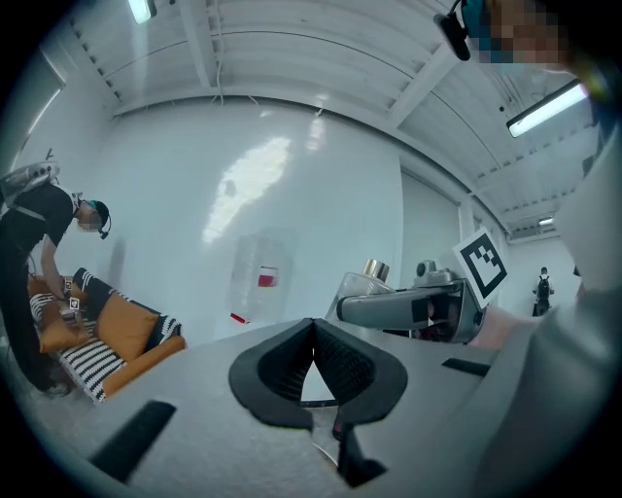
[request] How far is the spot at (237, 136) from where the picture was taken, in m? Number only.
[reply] 1.012
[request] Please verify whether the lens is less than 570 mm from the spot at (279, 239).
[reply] No.
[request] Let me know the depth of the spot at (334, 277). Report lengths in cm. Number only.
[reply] 103.8
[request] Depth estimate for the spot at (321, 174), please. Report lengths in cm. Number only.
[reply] 110.8
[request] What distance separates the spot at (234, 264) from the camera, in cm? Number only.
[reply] 69.7
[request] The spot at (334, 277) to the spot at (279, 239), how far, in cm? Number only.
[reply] 47.8
